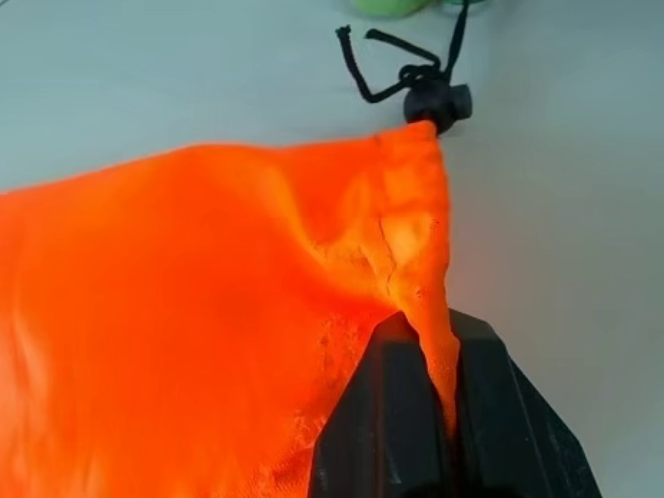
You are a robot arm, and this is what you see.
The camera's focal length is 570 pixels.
Q1. Q: distance between point (x=418, y=62) and point (x=30, y=497), in mm?
A1. 179mm

Q2. Which is at less depth: point (x=335, y=451) or point (x=418, y=62)?
A2. point (x=335, y=451)

Q3. Is point (x=291, y=422) or is point (x=534, y=431) the farther one from the camera?
A3. point (x=291, y=422)

Q4. point (x=83, y=461) or point (x=490, y=23) nearer to camera
A4. point (x=83, y=461)

Q5. 50mm: is point (x=30, y=497) farther than that from the camera? Write 1 for yes and 0 for no.
A5. 1

Q6. Can you measure point (x=490, y=23) to point (x=83, y=461), in mm?
A6. 201mm

